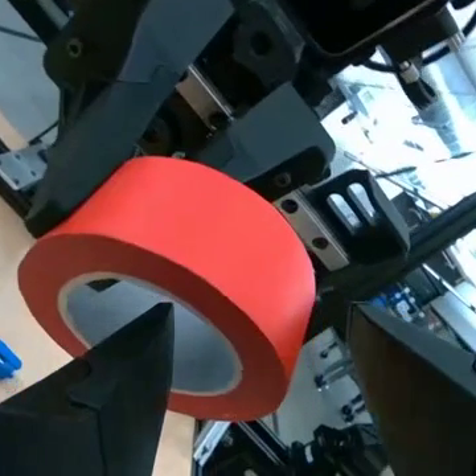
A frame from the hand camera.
You point straight at the red tape roll at column 173, row 232 after moving 1.8 cm to the left and 3.3 cm up.
